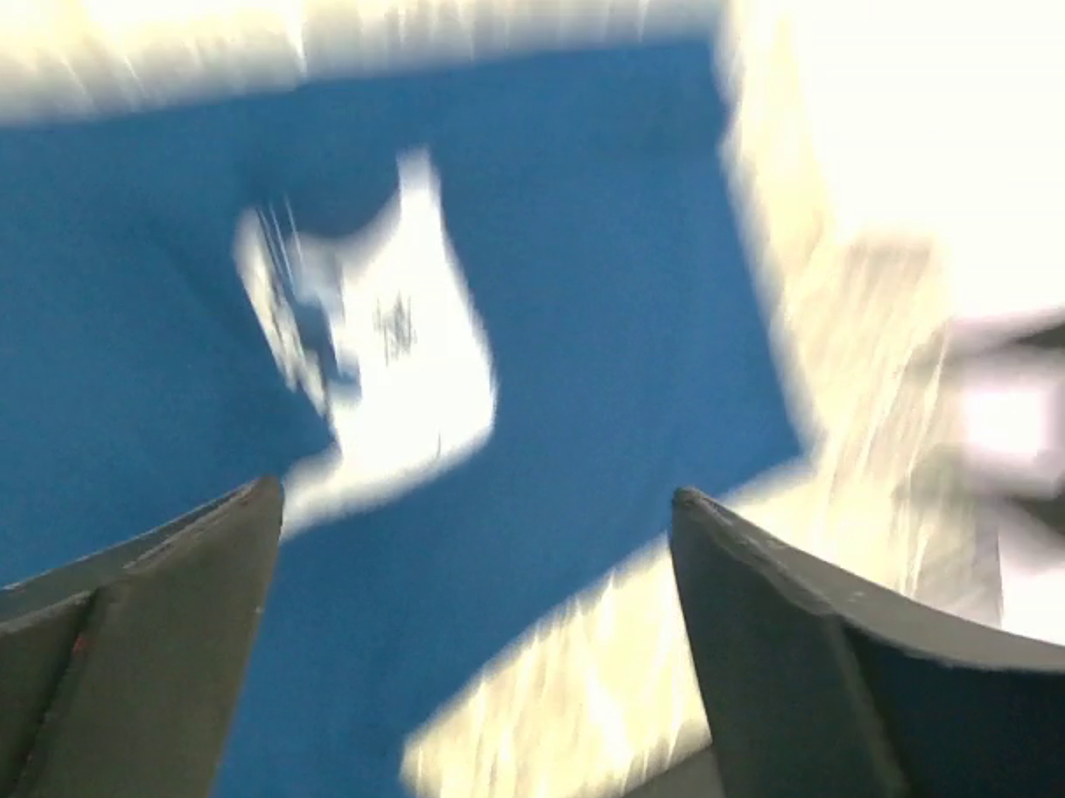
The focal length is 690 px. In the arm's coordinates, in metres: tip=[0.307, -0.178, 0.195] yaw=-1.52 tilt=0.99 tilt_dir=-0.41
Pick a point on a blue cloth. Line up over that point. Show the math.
Blue cloth: pixel (114, 391)
Where the gripper would land: (255, 443)
Offset right in the image: about -0.055 m
Offset up in the image: about 0.023 m
Image right, in the arm's axes = (cos(yaw), sin(yaw)) = (cos(-1.52), sin(-1.52)) = (0.051, -0.999)
Image up, in the arm's axes = (-sin(yaw), cos(yaw)) = (0.999, 0.051)
Move = offset right * image right + offset up * image up = -0.055 * (0.051, -0.999) + 0.023 * (0.999, 0.051) = (0.020, 0.056) m
New position = tip + move = (0.307, -0.178) + (0.020, 0.056) = (0.327, -0.122) m
Distance to move = sqrt(0.020^2 + 0.056^2) = 0.059 m
Lined up to begin with (within 0.02 m)? 0.059 >= 0.02, so no
